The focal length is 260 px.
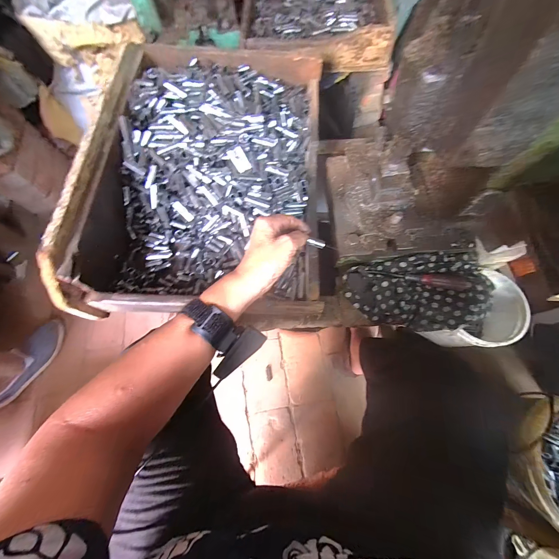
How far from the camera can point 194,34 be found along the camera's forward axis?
22.99 inches

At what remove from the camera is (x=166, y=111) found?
43.8cm

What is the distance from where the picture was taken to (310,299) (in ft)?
1.29

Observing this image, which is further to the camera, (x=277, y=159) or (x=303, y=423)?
(x=303, y=423)

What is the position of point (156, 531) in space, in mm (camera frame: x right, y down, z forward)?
(-134, 275, 284)

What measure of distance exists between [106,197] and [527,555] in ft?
3.02

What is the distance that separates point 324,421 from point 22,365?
0.84 m

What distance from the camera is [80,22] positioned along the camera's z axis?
2.329 ft

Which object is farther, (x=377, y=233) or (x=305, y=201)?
(x=305, y=201)

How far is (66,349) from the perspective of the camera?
79.3 cm

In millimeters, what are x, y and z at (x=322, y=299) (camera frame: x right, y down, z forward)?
(72, 34, 434)

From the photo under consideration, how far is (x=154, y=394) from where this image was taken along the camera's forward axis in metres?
0.26

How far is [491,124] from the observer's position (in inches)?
8.37

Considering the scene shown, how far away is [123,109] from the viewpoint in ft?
1.43

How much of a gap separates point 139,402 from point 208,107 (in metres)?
0.45

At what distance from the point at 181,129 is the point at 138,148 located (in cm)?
7.8

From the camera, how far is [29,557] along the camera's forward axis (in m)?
0.15

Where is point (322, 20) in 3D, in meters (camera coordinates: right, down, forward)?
(0.096, -0.578, 0.580)

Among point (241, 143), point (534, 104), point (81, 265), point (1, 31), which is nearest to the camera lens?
point (534, 104)

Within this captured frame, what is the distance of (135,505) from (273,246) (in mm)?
323

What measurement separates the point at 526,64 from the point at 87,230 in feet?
1.56

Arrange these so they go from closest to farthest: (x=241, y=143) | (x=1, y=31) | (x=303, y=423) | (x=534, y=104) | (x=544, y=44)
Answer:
(x=544, y=44) → (x=534, y=104) → (x=241, y=143) → (x=303, y=423) → (x=1, y=31)

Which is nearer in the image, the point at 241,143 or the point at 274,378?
the point at 241,143
